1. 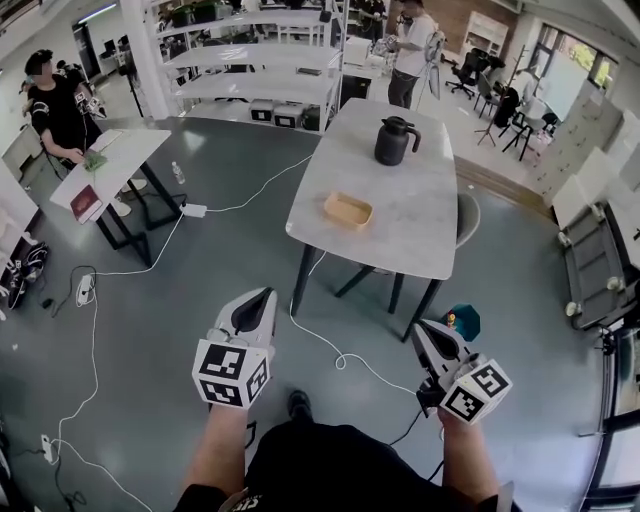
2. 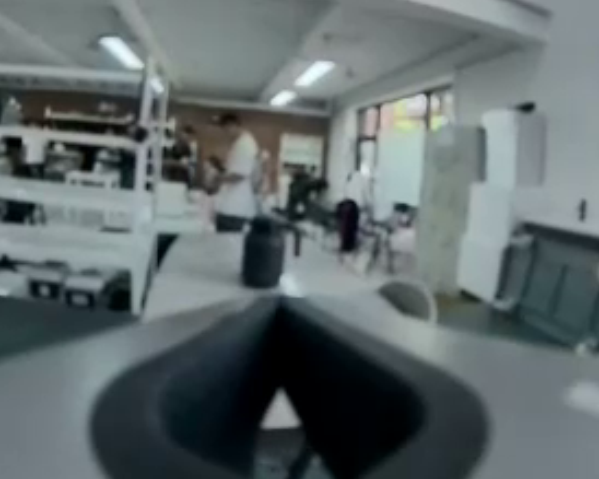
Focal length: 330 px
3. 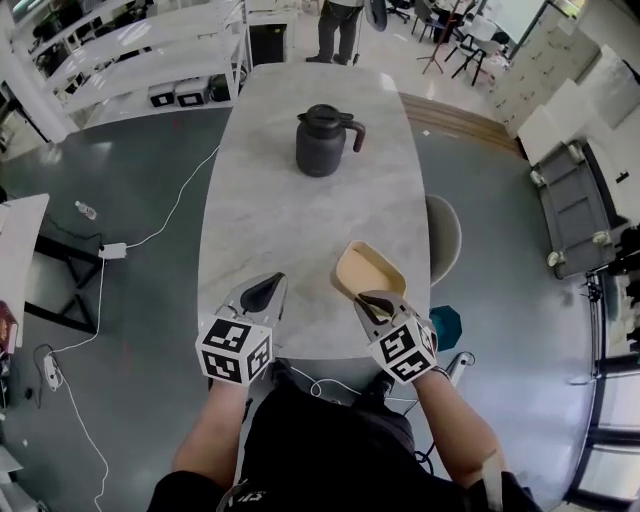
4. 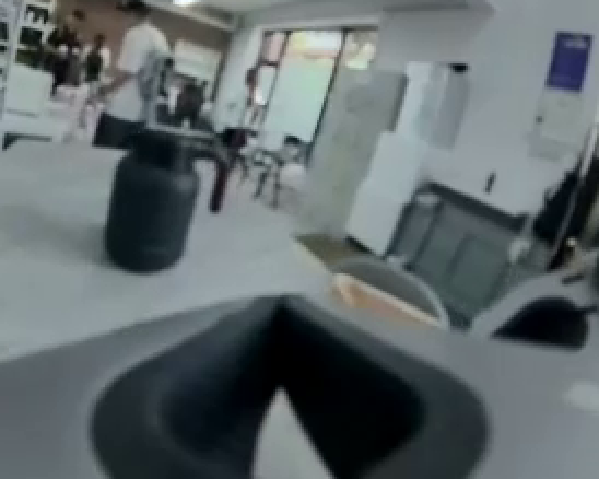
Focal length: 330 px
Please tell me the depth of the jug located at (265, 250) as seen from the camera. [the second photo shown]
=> Around 0.97 metres.
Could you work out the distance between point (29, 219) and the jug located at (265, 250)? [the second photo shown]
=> Around 2.76 metres.
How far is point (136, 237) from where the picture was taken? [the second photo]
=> Around 1.97 metres.
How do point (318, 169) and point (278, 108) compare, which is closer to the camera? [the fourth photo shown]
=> Point (318, 169).
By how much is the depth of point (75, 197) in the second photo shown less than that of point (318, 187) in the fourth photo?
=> 1.57 metres.
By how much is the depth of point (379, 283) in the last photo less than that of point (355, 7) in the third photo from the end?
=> 1.81 metres.
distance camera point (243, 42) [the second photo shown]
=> Around 3.50 metres.
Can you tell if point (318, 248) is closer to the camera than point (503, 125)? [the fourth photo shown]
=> No.
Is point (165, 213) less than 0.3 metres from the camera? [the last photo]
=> No.
